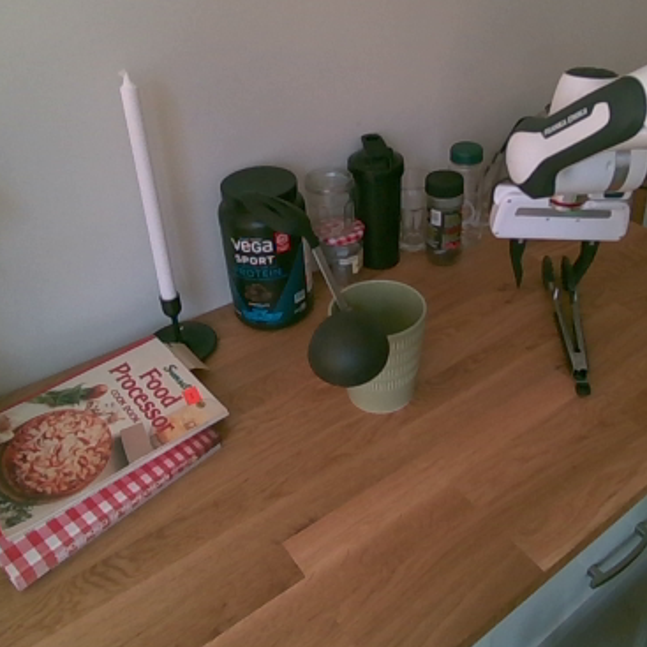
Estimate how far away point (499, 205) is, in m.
0.991
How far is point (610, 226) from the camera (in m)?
1.009
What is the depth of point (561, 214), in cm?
100.0
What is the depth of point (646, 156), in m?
0.827
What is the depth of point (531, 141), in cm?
80.8
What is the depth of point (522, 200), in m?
0.983
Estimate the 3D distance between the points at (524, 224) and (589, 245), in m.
0.112
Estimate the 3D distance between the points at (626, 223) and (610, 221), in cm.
2.2
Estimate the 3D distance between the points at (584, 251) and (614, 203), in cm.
9.7
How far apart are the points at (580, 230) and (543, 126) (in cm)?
27.5
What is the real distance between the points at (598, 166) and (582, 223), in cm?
20.0
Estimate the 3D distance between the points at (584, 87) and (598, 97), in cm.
18.9
